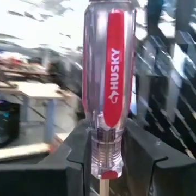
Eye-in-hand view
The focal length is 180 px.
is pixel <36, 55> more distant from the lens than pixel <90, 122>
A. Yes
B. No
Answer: A
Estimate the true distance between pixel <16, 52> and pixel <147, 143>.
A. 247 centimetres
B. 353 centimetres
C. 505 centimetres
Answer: C
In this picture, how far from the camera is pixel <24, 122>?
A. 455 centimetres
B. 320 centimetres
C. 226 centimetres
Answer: B
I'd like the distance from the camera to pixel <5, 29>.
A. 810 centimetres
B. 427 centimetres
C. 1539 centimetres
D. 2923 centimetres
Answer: B
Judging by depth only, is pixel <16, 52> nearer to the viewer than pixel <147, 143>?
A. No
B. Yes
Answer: A
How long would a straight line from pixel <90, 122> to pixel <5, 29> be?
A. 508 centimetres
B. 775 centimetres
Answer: A
